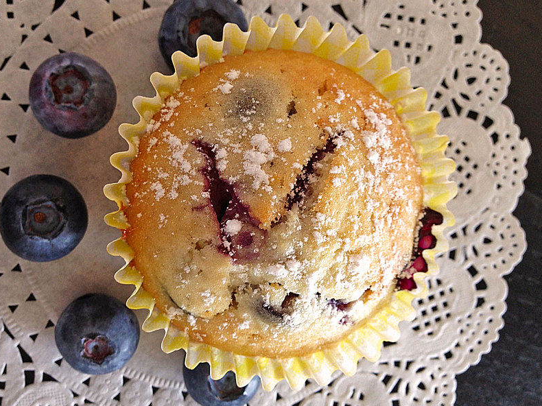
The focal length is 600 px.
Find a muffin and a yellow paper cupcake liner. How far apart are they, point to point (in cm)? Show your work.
Muffin: pixel (274, 207), depth ≈ 10.1 cm
Yellow paper cupcake liner: pixel (425, 154), depth ≈ 12.0 cm
Difference across the image ≈ 3.4 cm
Depth difference = 12.0 - 10.1 = 1.9 cm
Distance = √(difference across the image² + depth difference²) = √(3.4² + 1.9²) = 3.9 cm
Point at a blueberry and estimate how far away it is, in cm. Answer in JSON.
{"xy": [42, 218], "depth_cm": 11.5}
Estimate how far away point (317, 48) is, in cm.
11.7
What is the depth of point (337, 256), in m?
0.104
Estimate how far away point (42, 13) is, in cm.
13.0
